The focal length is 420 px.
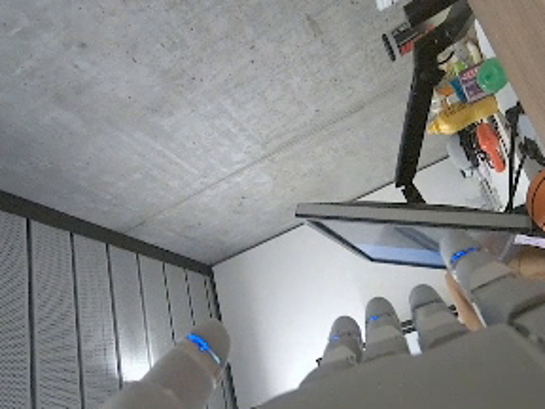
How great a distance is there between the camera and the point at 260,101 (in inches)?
62.42

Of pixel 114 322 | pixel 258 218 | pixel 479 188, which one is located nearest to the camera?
pixel 114 322

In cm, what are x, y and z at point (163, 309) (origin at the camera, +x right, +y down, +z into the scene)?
(-58.0, 52.1, 221.1)

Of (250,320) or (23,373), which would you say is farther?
(250,320)

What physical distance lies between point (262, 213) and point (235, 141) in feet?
2.160

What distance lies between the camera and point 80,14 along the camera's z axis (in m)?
1.145

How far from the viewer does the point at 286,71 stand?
1489mm

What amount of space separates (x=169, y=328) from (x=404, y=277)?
1277mm

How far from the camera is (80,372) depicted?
5.342ft

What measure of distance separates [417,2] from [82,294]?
1.657 metres

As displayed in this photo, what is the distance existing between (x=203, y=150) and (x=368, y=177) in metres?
0.970

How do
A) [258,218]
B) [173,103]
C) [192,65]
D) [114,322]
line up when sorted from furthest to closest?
[258,218]
[114,322]
[173,103]
[192,65]

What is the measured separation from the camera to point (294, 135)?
1.805 metres

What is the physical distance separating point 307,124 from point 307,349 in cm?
119.5

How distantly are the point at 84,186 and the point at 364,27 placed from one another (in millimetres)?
1213

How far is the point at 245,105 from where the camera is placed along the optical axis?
1584 mm

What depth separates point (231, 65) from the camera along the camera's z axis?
1407 millimetres

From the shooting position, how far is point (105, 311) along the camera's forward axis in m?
1.855

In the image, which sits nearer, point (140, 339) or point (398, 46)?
point (398, 46)

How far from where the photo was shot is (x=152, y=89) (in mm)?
1414

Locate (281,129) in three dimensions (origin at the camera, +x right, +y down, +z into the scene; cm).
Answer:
(3.6, -27.4, 175.1)

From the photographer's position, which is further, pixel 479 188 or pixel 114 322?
pixel 479 188

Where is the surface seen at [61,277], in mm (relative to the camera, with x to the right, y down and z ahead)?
(-870, 282, 1729)
